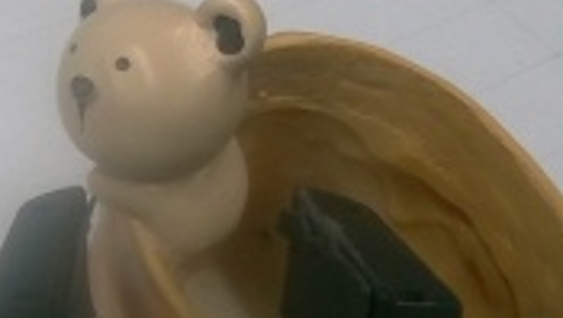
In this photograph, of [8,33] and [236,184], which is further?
[8,33]

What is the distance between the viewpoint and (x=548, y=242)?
0.393ft

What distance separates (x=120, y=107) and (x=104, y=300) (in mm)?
29

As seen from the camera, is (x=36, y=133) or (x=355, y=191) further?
(x=36, y=133)

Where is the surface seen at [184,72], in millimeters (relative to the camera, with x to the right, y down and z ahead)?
(-13, -11, 91)

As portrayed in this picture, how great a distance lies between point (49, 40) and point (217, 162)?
6.24 inches

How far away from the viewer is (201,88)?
9.2 cm

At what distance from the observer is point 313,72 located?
0.14 m

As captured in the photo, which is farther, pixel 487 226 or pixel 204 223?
pixel 487 226

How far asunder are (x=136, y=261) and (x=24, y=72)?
5.95 inches

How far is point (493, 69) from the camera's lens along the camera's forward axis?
0.25 metres

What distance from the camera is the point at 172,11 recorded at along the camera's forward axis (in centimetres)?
9.3

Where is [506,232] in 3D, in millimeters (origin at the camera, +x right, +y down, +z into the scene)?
(37, 13, 127)

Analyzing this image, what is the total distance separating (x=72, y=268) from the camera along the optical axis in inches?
3.32

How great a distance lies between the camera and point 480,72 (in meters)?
0.25

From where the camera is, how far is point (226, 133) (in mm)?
87

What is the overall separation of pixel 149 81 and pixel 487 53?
19.0 centimetres

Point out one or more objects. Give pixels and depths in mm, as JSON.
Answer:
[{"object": "pale wooden cup-shaped holder", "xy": [423, 210], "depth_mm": 143}]
